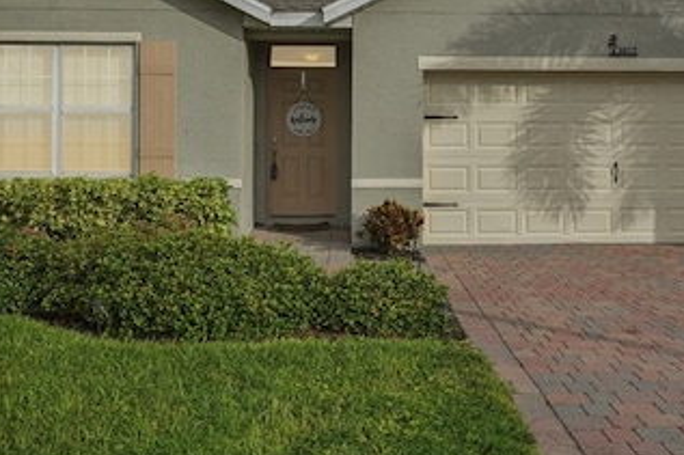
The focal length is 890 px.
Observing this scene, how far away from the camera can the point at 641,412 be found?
521cm

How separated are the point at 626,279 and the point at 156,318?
16.9 feet

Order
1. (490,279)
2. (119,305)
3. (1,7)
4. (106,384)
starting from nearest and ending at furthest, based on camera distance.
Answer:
(106,384) < (119,305) < (490,279) < (1,7)

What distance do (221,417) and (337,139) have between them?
9.10 m

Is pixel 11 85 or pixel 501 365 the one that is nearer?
pixel 501 365

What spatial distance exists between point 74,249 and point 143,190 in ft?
9.88

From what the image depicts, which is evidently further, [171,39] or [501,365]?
[171,39]

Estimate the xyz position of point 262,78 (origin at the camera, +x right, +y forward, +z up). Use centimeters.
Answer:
(-122, 1354, 228)

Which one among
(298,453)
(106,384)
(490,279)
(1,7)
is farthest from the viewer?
(1,7)

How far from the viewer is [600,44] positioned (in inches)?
460

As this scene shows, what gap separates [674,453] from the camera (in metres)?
4.59

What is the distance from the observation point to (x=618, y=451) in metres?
4.63

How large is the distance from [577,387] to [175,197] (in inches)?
250

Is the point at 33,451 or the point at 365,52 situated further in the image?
the point at 365,52

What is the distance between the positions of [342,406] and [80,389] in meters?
1.61

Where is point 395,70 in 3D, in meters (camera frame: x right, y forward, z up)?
(0.72, 11.69, 2.10)

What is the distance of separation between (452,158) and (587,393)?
6.83m

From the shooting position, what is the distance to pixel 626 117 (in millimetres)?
12082

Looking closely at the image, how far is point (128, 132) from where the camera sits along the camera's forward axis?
11587 mm

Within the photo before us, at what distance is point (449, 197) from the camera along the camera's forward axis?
12171 millimetres

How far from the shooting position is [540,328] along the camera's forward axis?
23.9 feet

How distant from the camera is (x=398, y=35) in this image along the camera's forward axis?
11668 millimetres

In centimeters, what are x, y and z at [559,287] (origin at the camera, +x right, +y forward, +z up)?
(222, 905, -61)
